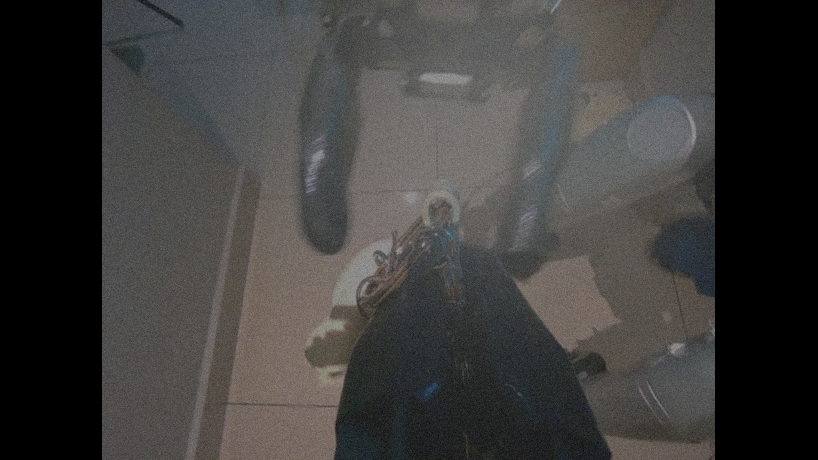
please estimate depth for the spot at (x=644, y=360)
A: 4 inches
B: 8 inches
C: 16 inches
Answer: C
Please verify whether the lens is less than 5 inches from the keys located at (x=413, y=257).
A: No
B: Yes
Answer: B
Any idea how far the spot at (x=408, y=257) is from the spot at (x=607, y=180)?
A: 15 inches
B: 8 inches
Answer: A
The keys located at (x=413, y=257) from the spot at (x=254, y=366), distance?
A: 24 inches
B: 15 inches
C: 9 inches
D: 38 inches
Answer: D
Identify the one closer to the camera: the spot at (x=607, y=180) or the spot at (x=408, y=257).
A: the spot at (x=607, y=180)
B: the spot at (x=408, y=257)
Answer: B
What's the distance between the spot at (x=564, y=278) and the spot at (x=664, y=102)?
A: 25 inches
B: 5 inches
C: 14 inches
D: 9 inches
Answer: A
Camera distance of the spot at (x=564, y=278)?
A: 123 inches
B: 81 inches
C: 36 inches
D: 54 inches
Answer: C
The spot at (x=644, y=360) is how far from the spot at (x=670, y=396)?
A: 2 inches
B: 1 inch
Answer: A
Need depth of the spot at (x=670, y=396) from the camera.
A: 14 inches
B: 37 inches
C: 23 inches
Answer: A
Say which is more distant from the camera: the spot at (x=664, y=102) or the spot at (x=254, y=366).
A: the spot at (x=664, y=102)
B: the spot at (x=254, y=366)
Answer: B
